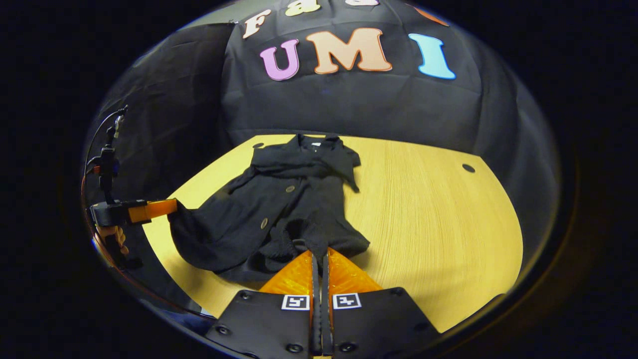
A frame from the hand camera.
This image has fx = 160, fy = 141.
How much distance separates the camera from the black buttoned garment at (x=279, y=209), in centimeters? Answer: About 30.0 cm.
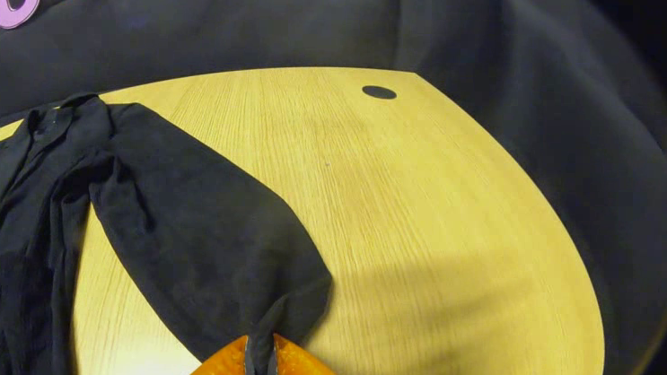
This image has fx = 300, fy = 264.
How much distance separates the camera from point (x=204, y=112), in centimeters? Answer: About 37.3 cm.
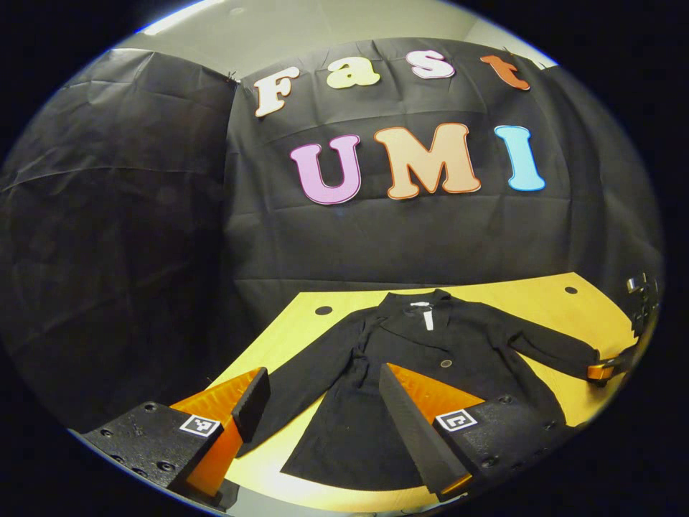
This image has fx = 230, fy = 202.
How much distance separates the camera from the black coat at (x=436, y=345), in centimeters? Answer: About 41.2 cm.
